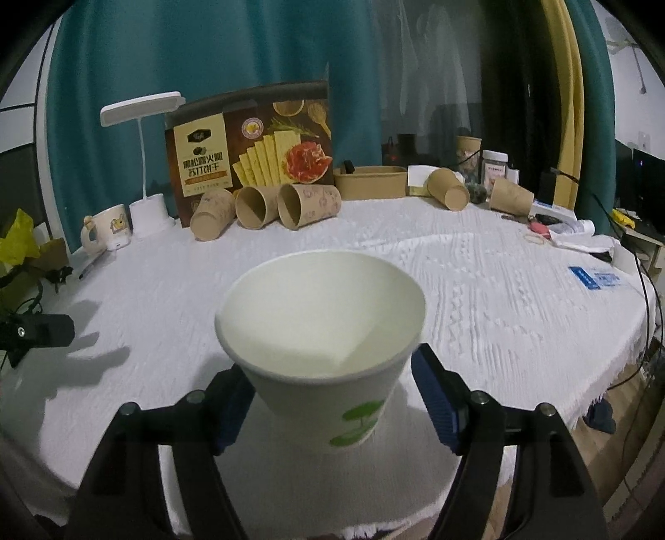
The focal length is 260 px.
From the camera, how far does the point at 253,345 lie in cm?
9.4

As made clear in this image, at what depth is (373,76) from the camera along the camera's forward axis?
426 mm

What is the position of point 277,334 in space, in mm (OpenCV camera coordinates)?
(-26, 24, 107)

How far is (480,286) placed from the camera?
22.2cm

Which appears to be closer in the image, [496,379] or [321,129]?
[496,379]

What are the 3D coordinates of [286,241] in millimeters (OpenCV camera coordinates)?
(-69, -51, 347)

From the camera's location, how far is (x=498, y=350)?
0.501 ft

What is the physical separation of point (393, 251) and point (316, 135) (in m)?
0.284

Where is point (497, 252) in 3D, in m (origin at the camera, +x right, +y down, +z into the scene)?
(0.205, -0.032, 0.278)

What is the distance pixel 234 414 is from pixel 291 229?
336 millimetres

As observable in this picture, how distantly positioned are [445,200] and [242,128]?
15.51 inches

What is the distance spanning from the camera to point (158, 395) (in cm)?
13.2

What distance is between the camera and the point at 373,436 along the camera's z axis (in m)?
0.115

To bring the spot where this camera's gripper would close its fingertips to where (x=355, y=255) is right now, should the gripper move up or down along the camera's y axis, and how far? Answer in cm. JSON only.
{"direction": "up", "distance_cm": 4.6}

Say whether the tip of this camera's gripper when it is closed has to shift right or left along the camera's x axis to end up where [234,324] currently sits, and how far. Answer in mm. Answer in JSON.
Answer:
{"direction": "left", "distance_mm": 38}

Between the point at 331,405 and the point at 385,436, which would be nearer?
the point at 331,405

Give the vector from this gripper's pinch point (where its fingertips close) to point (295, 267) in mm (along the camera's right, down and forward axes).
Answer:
(-19, -41, -18)

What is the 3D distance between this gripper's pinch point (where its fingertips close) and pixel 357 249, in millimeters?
193

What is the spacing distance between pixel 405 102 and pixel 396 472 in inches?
53.72

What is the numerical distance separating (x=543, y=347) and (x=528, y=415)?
0.413 ft

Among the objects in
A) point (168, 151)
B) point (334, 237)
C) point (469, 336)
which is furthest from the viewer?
point (168, 151)

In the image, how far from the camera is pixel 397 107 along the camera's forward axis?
39.81 inches

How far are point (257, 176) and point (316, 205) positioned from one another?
0.533 ft

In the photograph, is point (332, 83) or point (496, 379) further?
point (332, 83)

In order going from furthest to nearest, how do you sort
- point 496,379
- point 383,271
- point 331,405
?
point 496,379
point 383,271
point 331,405

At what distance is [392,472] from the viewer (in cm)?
9.6

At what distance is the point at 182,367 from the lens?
0.157 metres
